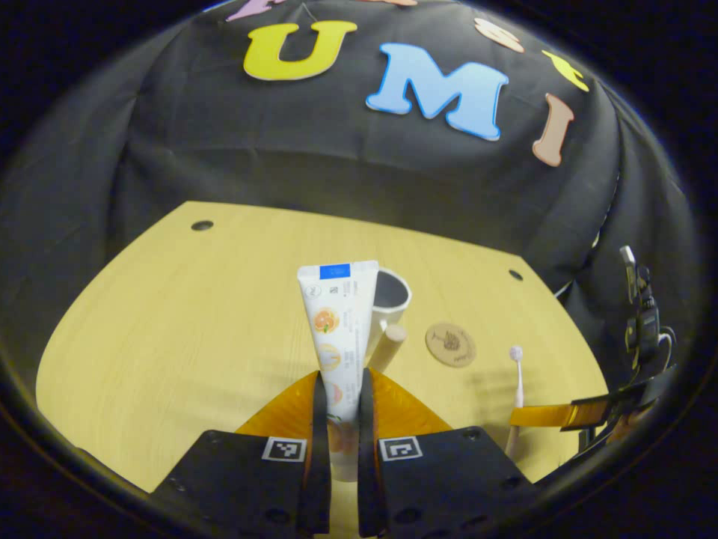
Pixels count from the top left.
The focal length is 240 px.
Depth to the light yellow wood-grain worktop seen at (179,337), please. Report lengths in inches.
10.4 in
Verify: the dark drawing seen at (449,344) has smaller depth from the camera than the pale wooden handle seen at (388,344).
nope
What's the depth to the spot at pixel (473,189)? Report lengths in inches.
25.8 in
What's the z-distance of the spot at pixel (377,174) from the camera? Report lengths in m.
0.651 m
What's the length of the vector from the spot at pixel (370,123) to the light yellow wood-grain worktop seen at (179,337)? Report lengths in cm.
70.7 cm
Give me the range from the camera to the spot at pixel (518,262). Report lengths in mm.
764 mm
